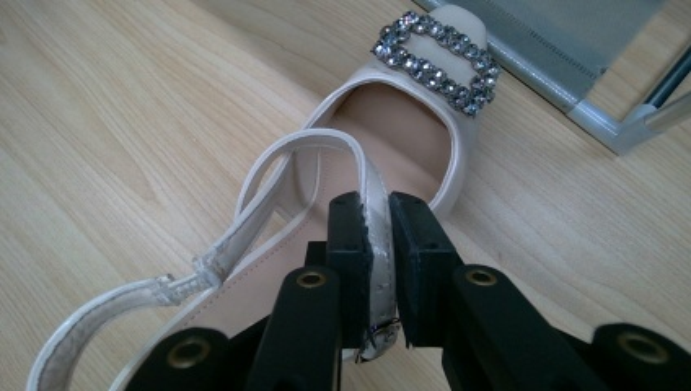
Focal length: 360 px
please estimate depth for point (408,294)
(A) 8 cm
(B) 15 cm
(A) 8 cm
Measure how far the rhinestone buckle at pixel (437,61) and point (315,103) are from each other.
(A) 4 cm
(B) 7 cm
(B) 7 cm
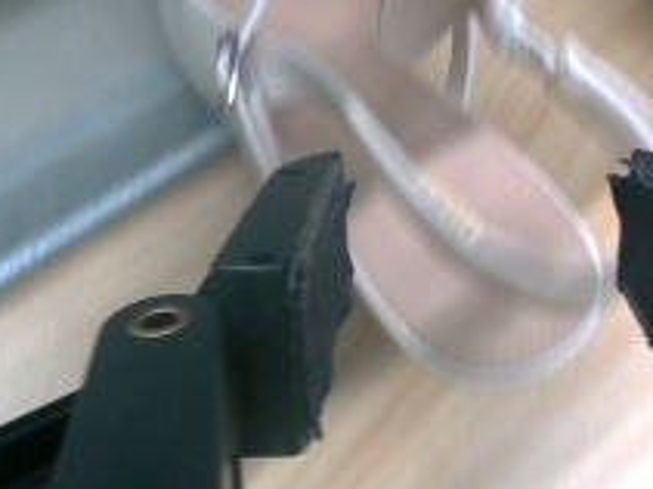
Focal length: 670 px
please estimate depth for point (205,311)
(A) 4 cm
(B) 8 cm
(B) 8 cm
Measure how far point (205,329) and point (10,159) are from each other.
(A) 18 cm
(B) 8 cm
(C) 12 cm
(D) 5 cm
(A) 18 cm
